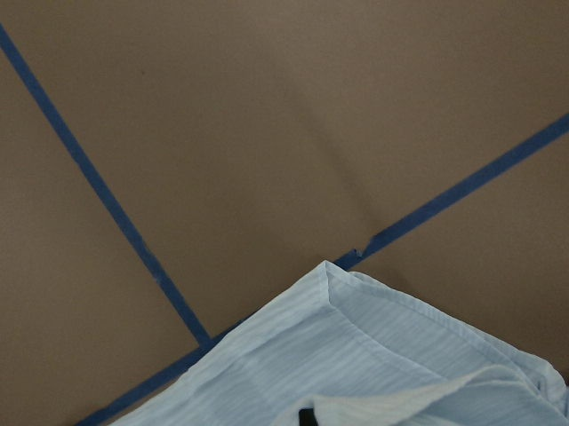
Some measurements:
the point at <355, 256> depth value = 10.5 inches
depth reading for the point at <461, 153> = 10.1 inches
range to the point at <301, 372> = 10.7 inches
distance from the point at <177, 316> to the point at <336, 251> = 4.7 inches
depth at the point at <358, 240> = 10.5 inches
